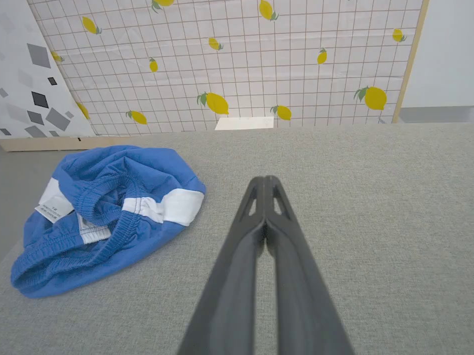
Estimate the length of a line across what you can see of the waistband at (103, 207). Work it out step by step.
True size ≈ 18.8 cm
Edges: (23, 246), (189, 166)
Size in pixels = √((189 - 23)² + (246 - 166)²) = 184 px
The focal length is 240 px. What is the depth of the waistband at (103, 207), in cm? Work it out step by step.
Depth = focal length · true size / size in pixels = 240 · 18.8 / 184 = 24.5 cm
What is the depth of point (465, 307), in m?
0.18
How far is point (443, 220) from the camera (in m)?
0.24
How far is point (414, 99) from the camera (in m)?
1.03
